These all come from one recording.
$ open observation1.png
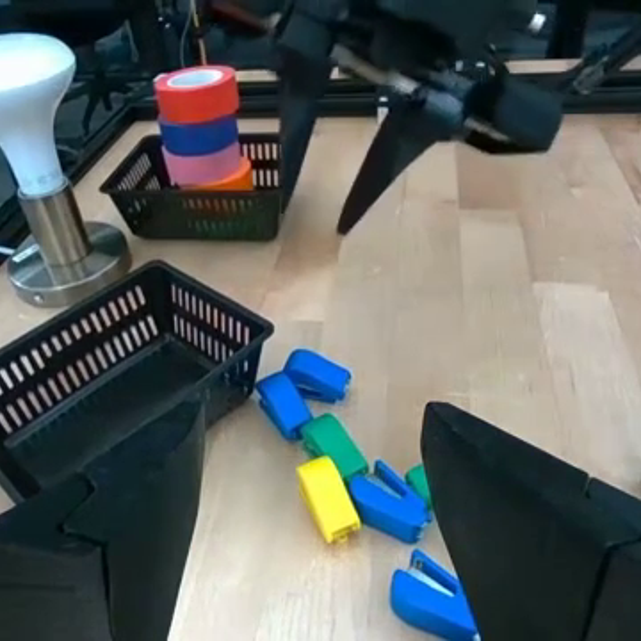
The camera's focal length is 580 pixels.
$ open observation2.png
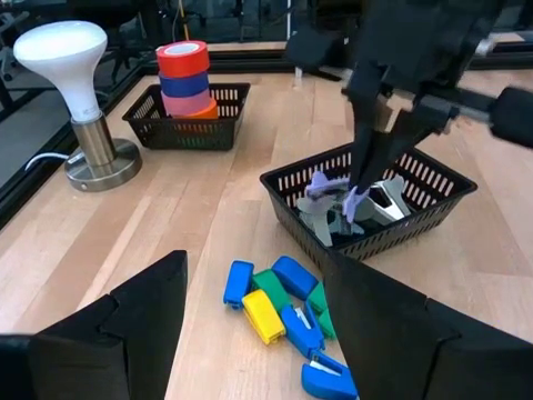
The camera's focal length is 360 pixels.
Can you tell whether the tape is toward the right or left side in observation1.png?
Left
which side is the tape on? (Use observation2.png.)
Left
